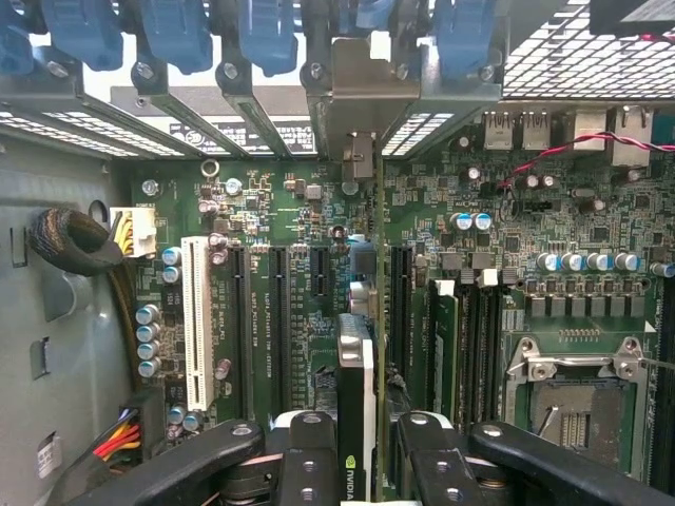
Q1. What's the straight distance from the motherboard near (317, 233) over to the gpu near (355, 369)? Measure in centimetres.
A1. 10.5

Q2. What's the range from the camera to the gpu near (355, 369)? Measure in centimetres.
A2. 11.7

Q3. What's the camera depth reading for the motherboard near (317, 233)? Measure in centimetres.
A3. 21.1

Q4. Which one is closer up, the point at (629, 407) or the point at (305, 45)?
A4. point at (305, 45)

